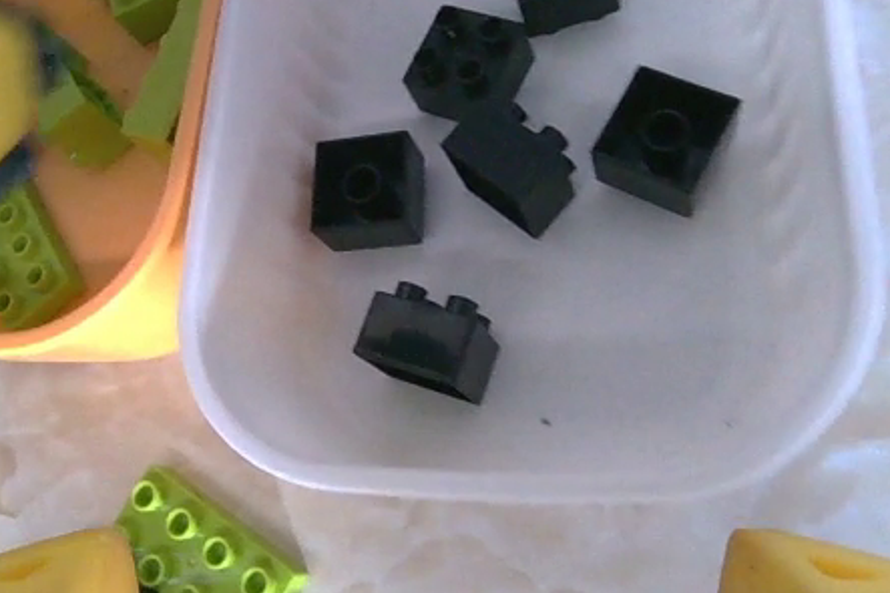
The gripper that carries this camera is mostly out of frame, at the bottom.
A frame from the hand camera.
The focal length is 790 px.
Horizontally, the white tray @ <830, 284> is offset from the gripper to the right.
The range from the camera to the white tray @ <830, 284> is 0.165 meters.
